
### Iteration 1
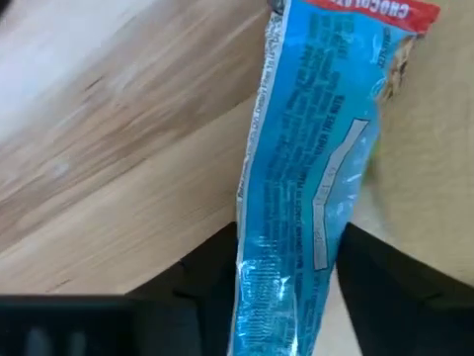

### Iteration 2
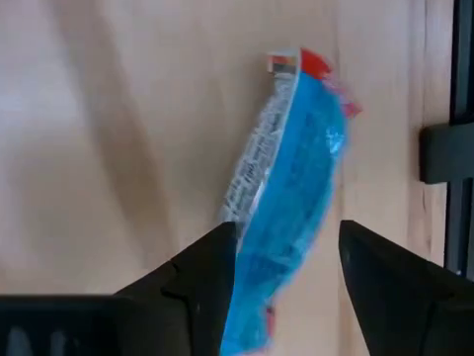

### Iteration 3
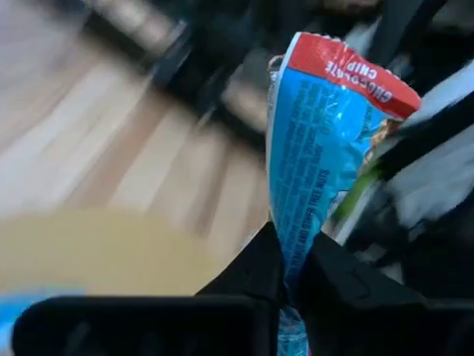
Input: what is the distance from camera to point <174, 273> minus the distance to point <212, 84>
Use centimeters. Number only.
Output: -17
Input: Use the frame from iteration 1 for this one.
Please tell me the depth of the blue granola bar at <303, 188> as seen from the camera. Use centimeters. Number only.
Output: 8
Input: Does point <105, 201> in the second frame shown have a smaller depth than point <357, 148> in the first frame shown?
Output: No.
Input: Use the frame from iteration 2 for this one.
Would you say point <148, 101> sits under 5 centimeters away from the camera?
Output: No.
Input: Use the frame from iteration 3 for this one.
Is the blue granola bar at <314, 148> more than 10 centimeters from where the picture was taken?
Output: No.
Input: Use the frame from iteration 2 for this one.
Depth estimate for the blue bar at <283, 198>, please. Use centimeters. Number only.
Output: 11
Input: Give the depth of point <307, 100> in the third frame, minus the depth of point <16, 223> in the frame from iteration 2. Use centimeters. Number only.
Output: -4
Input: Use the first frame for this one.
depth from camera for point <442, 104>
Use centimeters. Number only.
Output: 9
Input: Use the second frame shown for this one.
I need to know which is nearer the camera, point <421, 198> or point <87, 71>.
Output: point <87, 71>
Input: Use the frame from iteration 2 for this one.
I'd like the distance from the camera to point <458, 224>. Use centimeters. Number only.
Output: 15
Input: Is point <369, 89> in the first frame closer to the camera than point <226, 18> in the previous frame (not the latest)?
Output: Yes.
